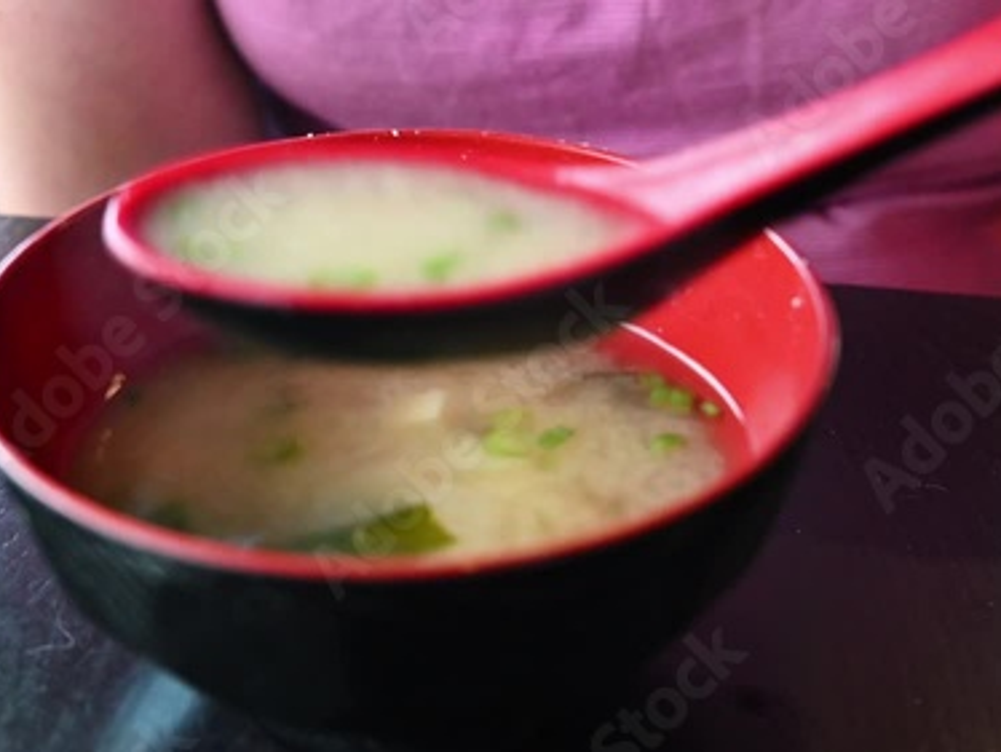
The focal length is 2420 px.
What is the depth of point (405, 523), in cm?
28.9
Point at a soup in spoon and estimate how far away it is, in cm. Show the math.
Location: (376, 226)
Edge pixels: (145, 220), (632, 231)
Span in pixels = √((632 − 145)² + (231 − 220)²) = 487 px
Real span ≈ 6.2 cm
Depth = focal length × real span ÷ span in pixels = 2420 × 6.2 ÷ 487 = 30.8 cm
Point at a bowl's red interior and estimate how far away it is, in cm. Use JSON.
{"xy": [132, 325], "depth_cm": 32.9}
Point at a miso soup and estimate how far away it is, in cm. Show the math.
Location: (400, 450)
Edge pixels: (78, 456), (715, 445)
Span in pixels = √((715 − 78)² + (456 − 445)²) = 637 px
Real span ≈ 8.1 cm
Depth = focal length × real span ÷ span in pixels = 2420 × 8.1 ÷ 637 = 30.8 cm
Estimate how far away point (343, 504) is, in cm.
29.4
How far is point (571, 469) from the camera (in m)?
0.30
